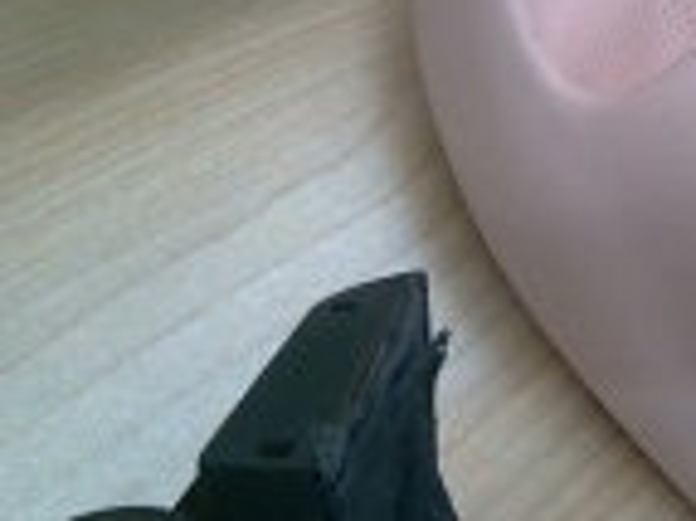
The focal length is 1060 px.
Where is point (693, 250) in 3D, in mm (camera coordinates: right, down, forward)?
(48, -2, 141)

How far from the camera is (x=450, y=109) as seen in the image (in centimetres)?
16.7

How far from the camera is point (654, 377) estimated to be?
15.1cm

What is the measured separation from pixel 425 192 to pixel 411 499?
0.09 meters

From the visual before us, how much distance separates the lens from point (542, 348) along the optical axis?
0.17 meters

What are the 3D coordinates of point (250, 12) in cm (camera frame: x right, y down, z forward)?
(-1.5, -4.2, 19.2)

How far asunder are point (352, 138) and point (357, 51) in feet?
0.06

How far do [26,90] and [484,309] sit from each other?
3.08 inches

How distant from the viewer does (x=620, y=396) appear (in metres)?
0.16

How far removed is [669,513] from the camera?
16.3cm

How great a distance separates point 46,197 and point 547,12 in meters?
0.08

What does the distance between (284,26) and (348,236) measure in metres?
0.04

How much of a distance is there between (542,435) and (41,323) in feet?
0.25

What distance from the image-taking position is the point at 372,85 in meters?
0.19

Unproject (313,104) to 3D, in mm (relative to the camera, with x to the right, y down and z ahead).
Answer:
(-5, -26, 186)

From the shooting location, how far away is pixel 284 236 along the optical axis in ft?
0.58

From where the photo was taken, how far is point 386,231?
0.18 meters

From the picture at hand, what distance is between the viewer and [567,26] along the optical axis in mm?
173
